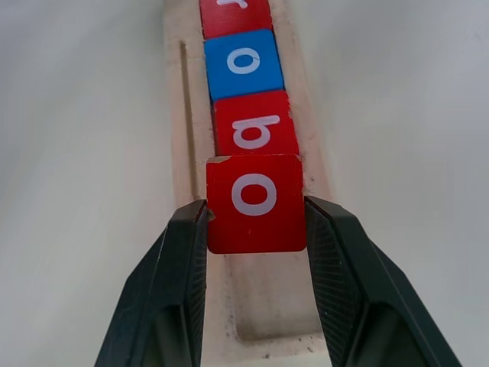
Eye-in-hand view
**Question:** Does the width of the blue block at <241, 60> exceed 0.058 m? Answer yes or no.
**Answer:** no

**Question:** So how far away from us is the blue block at <241, 60> in this picture? Tell me briefly.
**Answer:** Somewhere near 0.133 m.

